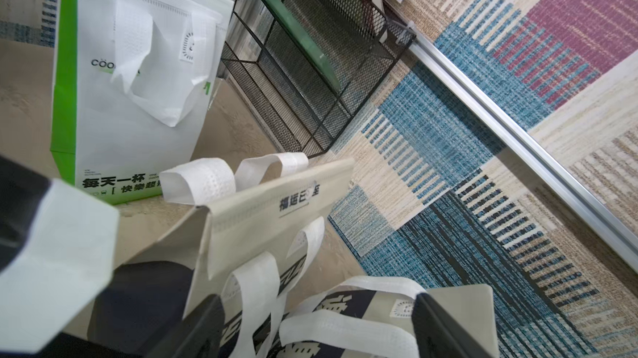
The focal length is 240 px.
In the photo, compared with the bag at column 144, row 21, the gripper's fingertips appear lower.
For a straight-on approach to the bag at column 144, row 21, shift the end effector 6.0 inches to the left and 4.0 inches up.
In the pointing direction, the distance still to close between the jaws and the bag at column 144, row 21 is 7.0 inches.
